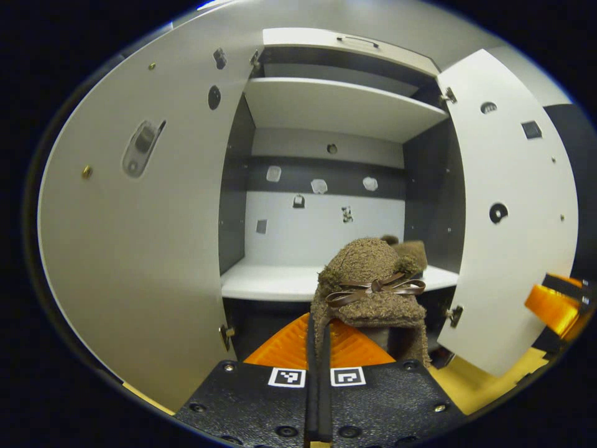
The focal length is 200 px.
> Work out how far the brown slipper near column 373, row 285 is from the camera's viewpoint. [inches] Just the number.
5.1
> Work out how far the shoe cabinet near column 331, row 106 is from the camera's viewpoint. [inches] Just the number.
15.7
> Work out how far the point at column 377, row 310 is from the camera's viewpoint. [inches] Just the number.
4.3
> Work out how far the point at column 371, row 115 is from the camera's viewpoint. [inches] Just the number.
16.2
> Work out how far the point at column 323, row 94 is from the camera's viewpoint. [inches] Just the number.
13.9
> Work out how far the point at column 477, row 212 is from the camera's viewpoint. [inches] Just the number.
10.0
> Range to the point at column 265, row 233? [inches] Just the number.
21.3
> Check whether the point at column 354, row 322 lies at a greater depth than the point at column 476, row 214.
no
